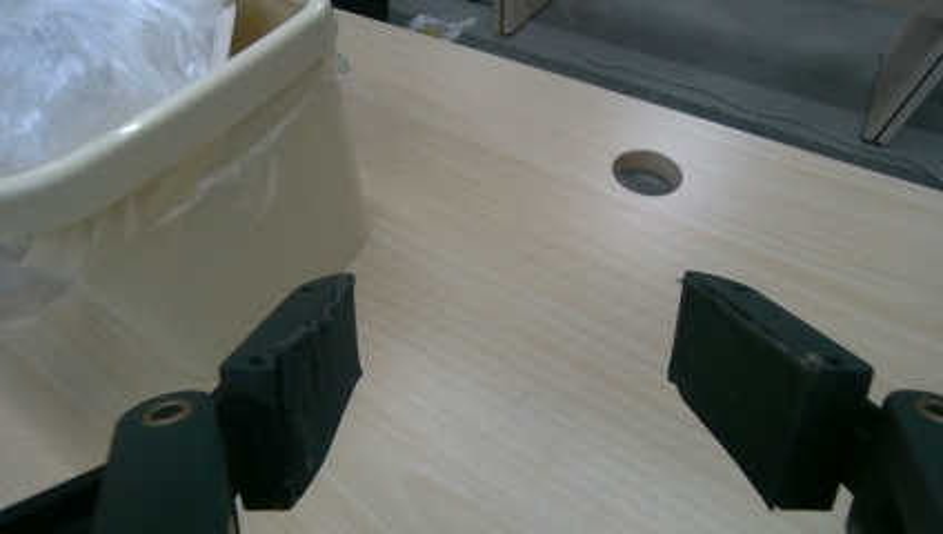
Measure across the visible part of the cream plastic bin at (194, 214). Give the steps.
Real size: about 13.6 cm
Edge pixels: (80, 294), (342, 99)
Size in pixels = sqrt((342 - 80)^2 + (294 - 99)^2) = 327 px
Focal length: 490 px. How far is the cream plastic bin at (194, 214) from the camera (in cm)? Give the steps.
Distance = focal length * real size / size in pixels = 490 * 13.6 / 327 = 20.4 cm
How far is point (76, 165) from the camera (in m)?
0.146
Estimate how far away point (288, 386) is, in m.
0.068
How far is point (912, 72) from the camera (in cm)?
120.4
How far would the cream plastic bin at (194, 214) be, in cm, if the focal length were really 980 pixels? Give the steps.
Distance = focal length * real size / size in pixels = 980 * 13.6 / 327 = 40.8 cm
